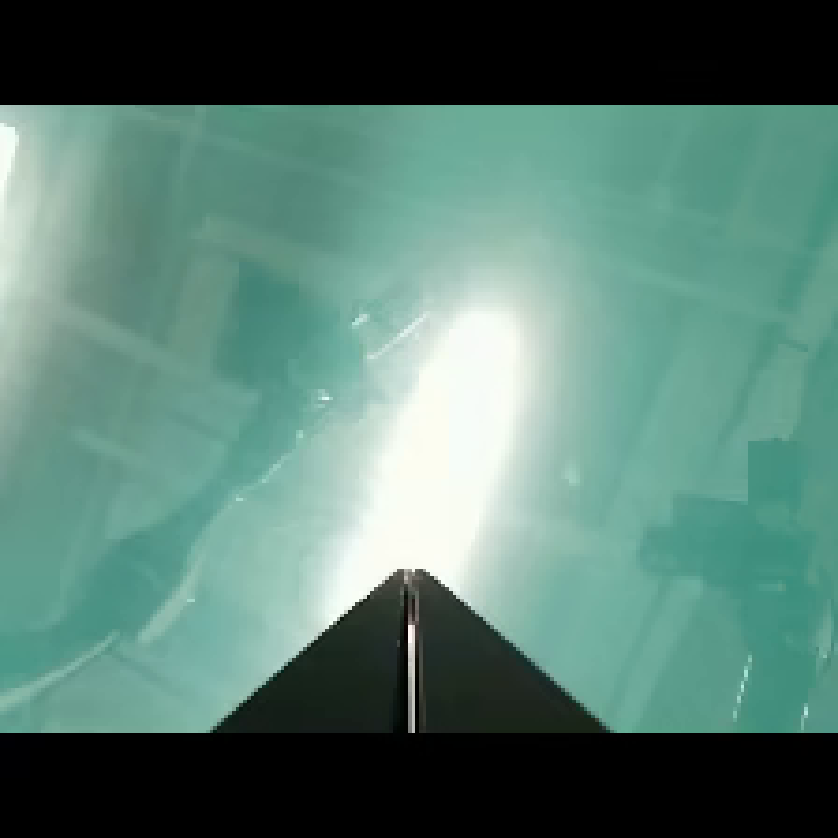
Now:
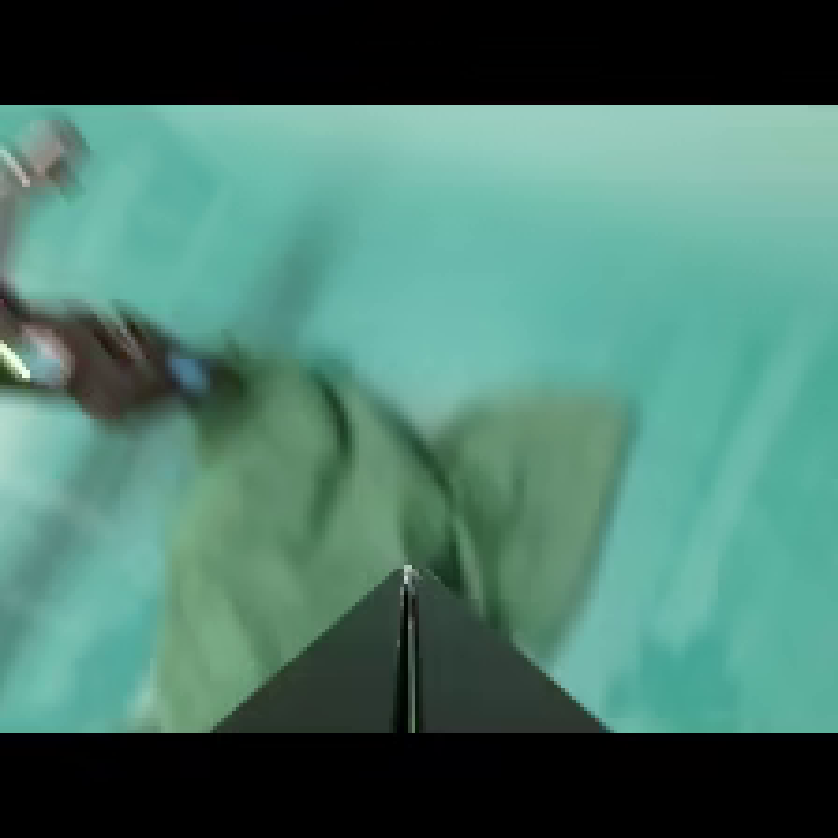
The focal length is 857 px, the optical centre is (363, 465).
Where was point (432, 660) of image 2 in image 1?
on the gripper
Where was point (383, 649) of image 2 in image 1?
on the gripper
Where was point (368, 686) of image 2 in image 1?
on the gripper
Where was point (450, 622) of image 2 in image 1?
on the gripper
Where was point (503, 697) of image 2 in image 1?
on the gripper
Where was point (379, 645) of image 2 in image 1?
on the gripper
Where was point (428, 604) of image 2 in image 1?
on the gripper
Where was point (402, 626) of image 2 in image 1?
on the gripper
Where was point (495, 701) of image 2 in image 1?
on the gripper
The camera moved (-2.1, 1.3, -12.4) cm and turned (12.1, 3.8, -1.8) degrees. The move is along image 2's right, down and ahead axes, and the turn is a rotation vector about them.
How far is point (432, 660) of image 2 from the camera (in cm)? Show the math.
Same point in image 1: it moves with the camera, so can't triangulate
Depth ~ 12.5 cm
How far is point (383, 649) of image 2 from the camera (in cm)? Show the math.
Same point in image 1: it moves with the camera, so can't triangulate
Depth ~ 12.8 cm
